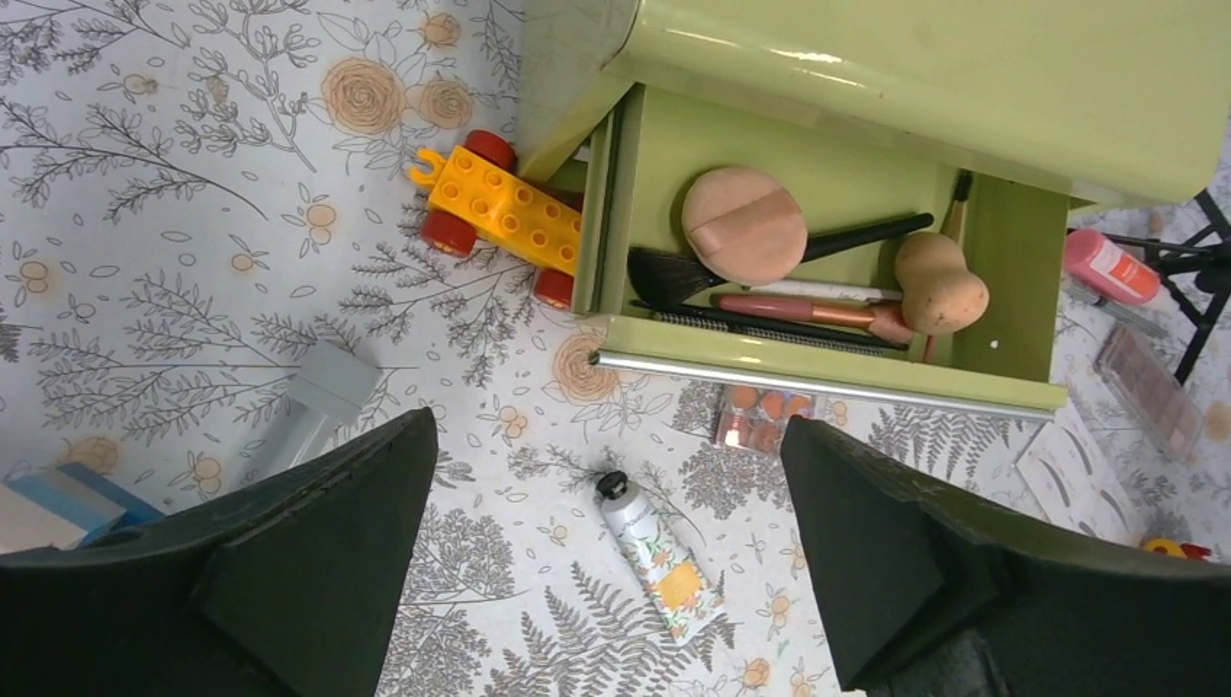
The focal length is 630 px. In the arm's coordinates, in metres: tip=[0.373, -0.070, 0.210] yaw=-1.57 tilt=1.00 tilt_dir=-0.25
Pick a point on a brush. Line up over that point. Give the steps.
Brush: pixel (668, 276)
Spot straight below the gripper: (477, 416)
Gap right in the picture ≈ 0.065 m
Gap up in the picture ≈ 0.063 m
Picture right, in the arm's axes = (cos(yaw), sin(yaw)) = (cos(-1.57), sin(-1.57)) = (0.001, -1.000)
Picture up, in the arm's axes = (-sin(yaw), cos(yaw)) = (1.000, 0.001)
Move = gap right · picture right + gap up · picture up = 0.065 · (0.001, -1.000) + 0.063 · (1.000, 0.001) = (0.063, -0.065) m
Target = tip + move = (0.373, -0.070) + (0.063, -0.065) = (0.436, -0.135) m
Length of the move = √(0.063² + (-0.065)²) = 0.091 m
Lined up already (within 0.02 m)? 0.091 ≥ 0.02, so no
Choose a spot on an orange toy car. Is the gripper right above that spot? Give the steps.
Orange toy car: pixel (485, 204)
Spot straight below the gripper: (477, 416)
Gap right in the picture ≈ -0.004 m
Gap up in the picture ≈ 0.105 m
Picture right, in the arm's axes = (cos(yaw), sin(yaw)) = (cos(-1.57), sin(-1.57)) = (0.001, -1.000)
Picture up, in the arm's axes = (-sin(yaw), cos(yaw)) = (1.000, 0.001)
Move = gap right · picture right + gap up · picture up = -0.004 · (0.001, -1.000) + 0.105 · (1.000, 0.001) = (0.105, 0.004) m
Target = tip + move = (0.373, -0.070) + (0.105, 0.004) = (0.478, -0.066) m
Length of the move = √(0.105² + 0.004²) = 0.105 m
Lined up (within 0.02 m)? 0.105 ≥ 0.02, so no
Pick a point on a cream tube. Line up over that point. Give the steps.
Cream tube: pixel (685, 598)
Spot straight below the gripper: (477, 416)
Gap right in the picture ≈ 0.122 m
Gap up in the picture ≈ -0.105 m
Picture right, in the arm's axes = (cos(yaw), sin(yaw)) = (cos(-1.57), sin(-1.57)) = (0.001, -1.000)
Picture up, in the arm's axes = (-sin(yaw), cos(yaw)) = (1.000, 0.001)
Move = gap right · picture right + gap up · picture up = 0.122 · (0.001, -1.000) + (-0.105) · (1.000, 0.001) = (-0.105, -0.122) m
Target = tip + move = (0.373, -0.070) + (-0.105, -0.122) = (0.268, -0.192) m
Length of the move = √((-0.105)² + (-0.122)²) = 0.161 m
Lined up already (within 0.02 m)? 0.161 ≥ 0.02, so no
